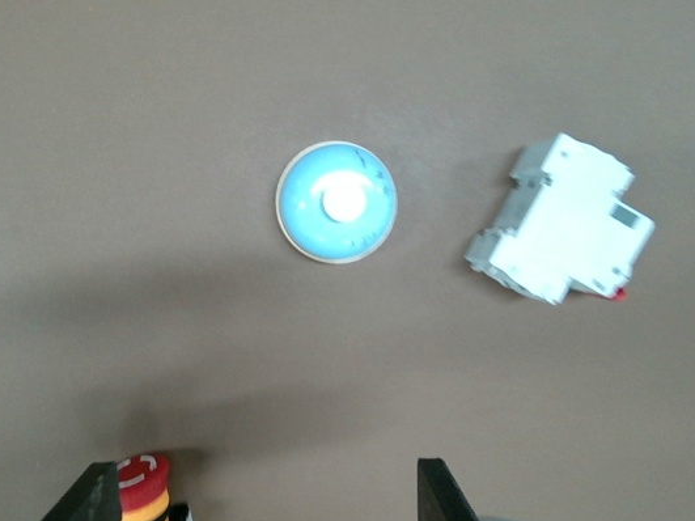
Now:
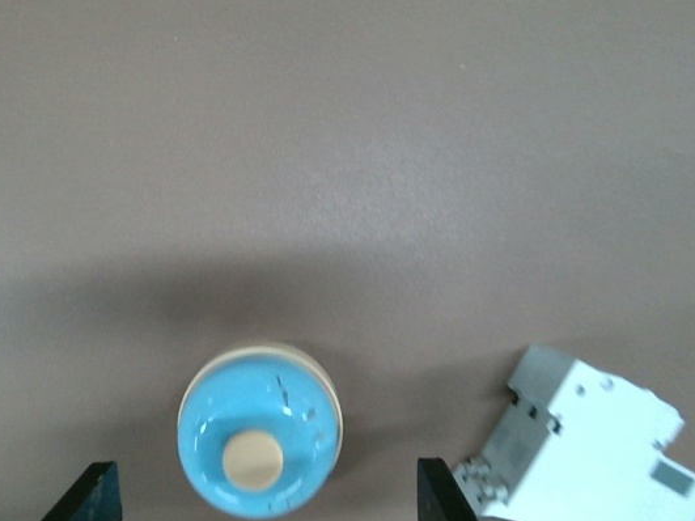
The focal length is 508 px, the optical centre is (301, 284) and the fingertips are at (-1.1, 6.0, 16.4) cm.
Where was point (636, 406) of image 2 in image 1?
[602, 166]
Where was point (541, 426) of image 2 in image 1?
[535, 186]
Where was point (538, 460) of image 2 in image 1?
[534, 205]
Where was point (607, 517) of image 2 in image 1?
[583, 250]
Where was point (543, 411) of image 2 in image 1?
[537, 175]
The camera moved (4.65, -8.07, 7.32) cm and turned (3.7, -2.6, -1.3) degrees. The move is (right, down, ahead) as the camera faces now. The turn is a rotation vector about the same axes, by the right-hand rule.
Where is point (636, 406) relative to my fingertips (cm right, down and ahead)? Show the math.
In image 1: (602, 166)
Lens distortion: small
Without the rotation = (602, 166) rotated by (-3.7, 2.6, 1.3) degrees = (632, 204)
Shift in y = 204 − 406 = -202 px
Pixels from centre = 204 − 284 = -80 px
Depth = (focal length × move down − pixels from centre × move ahead) ÷ shift = (508 × (-8.07) − (-80) × 7.32) ÷ (-202) = (-4099.56 − (-585.6)) ÷ (-202) = -3513.96 ÷ (-202) = 17.4 cm
Right of the camera = (x − centre x) × depth ÷ focal length = (636 − 301) × 17.4 ÷ 508 = 11.5 cm
Down from the camera = (y − centre y) × depth ÷ focal length = (406 − 284) × 17.4 ÷ 508 = 4.2 cm
From the fingertips = (right, down, depth) − fingertips = (11.5, 4.2, 17.4) − (-1.1, 6.0, 16.4) = (12.6, -1.8, 1.0) cm
Would the fingertips close on that exact spot? no
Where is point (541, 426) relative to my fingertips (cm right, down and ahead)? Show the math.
In image 1: (535, 186)
Lens distortion: small
Without the rotation = (535, 186) rotated by (-3.7, 2.6, 1.3) degrees = (563, 223)
Shift in y = 223 − 426 = -203 px
Pixels from centre = 223 − 284 = -61 px
Depth = (focal length × move down − pixels from centre × move ahead) ÷ shift = (508 × (-8.07) − (-61) × 7.32) ÷ (-203) = (-4099.56 − (-446.52)) ÷ (-203) = -3653.04 ÷ (-203) = 18.0 cm
Right of the camera = (x − centre x) × depth ÷ focal length = (541 − 301) × 18.0 ÷ 508 = 8.5 cm
Down from the camera = (y − centre y) × depth ÷ focal length = (426 − 284) × 18.0 ÷ 508 = 5.0 cm
From the fingertips = (right, down, depth) − fingertips = (8.5, 5.0, 18.0) − (-1.1, 6.0, 16.4) = (9.6, -1.0, 1.6) cm
Would the fingertips close on that exact spot? no
